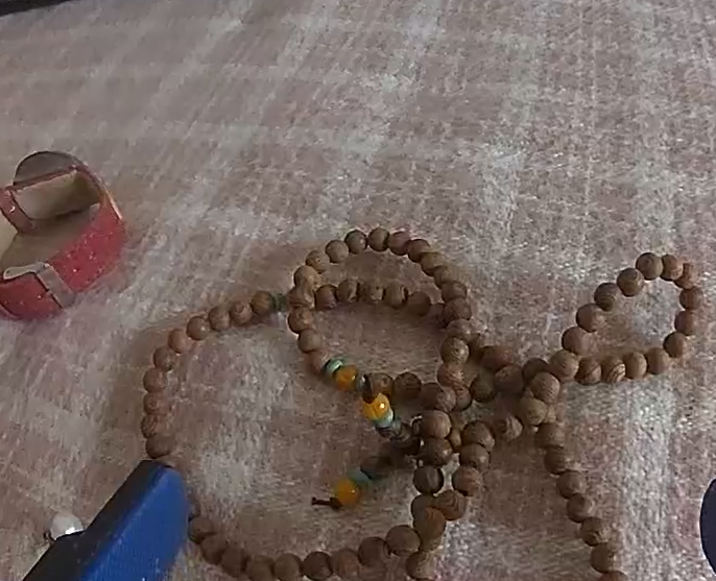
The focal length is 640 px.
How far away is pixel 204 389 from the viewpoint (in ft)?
0.55

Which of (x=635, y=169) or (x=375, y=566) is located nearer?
(x=375, y=566)

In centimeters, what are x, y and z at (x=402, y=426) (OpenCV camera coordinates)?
(1.0, 3.1, 14.5)

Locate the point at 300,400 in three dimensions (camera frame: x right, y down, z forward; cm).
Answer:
(-1.5, 2.8, 16.1)

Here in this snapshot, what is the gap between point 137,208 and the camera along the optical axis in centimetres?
21.5

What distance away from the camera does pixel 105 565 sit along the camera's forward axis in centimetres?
8.4

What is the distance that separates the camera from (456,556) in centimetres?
13.2

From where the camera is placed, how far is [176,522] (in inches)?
4.38

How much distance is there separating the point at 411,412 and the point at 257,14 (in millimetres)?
223

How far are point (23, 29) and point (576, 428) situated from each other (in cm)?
38.0

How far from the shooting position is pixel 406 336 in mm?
166

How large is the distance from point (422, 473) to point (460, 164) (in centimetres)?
10.6

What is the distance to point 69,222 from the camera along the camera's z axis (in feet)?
0.72

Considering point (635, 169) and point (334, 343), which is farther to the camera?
point (635, 169)

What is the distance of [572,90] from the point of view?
221mm

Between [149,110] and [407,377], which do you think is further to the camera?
[149,110]

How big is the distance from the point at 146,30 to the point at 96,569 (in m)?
0.29

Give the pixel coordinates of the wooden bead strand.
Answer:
(432, 391)
